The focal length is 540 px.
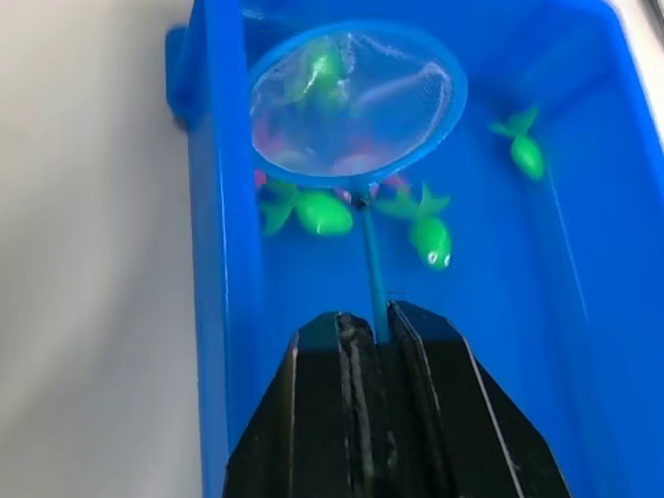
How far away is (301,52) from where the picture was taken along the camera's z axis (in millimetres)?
176

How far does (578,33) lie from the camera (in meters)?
0.260

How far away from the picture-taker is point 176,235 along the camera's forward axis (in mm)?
217

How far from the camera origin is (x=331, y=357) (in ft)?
0.234

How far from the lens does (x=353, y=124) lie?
0.180 metres

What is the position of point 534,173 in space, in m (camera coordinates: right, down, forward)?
(0.106, -0.040, 0.286)

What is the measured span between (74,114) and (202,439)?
0.139m

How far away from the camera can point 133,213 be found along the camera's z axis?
21.4 centimetres

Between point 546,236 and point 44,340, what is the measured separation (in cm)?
23.8

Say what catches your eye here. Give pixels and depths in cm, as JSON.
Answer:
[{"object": "green fish", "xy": [324, 70], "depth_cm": 17.9}]

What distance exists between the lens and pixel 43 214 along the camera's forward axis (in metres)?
0.200

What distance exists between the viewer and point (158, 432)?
18.8 centimetres

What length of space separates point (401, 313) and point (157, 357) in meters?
0.138

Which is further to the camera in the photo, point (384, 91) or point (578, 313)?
point (578, 313)

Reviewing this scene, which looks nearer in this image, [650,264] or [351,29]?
[351,29]

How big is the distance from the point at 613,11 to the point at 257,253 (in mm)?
220

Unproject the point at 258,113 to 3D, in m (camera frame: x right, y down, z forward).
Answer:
(-0.024, -0.044, 0.178)
